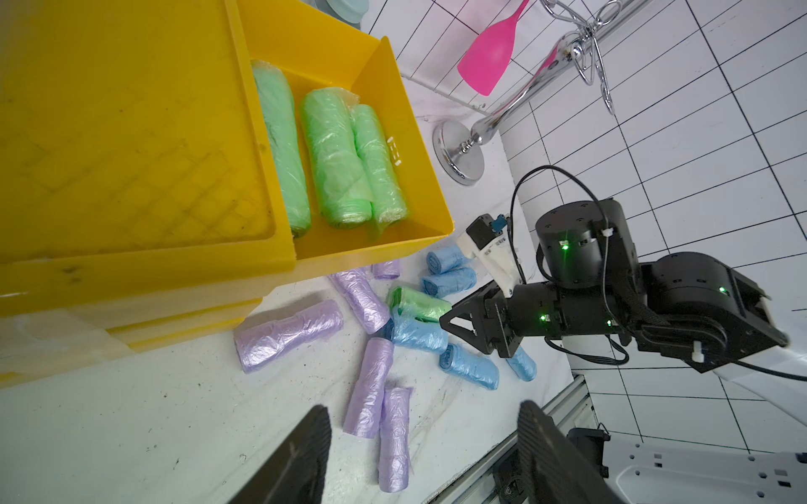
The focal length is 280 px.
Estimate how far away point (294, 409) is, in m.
0.312
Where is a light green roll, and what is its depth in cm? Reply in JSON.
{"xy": [391, 211], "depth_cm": 24.6}
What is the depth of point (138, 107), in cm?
11.8
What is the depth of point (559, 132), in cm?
75.3
